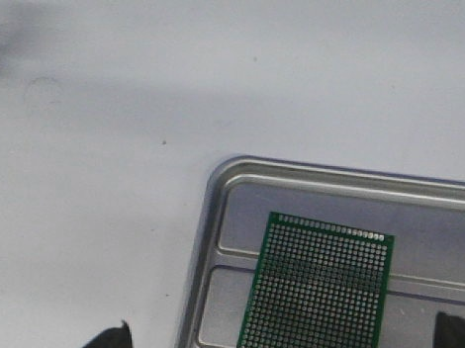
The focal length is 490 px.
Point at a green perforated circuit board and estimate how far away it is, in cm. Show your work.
Position in the image: (313, 316)
Edges: (249, 297), (380, 325)
Size in the image = sqrt((380 - 249)^2 + (325 - 297)^2) = 134 px
Actual size: about 6.0 cm
Distance = focal length * actual size / size in the image = 490 * 6.0 / 134 = 21.9 cm
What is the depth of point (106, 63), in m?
0.275
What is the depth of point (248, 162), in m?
0.240
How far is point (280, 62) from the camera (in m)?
0.271
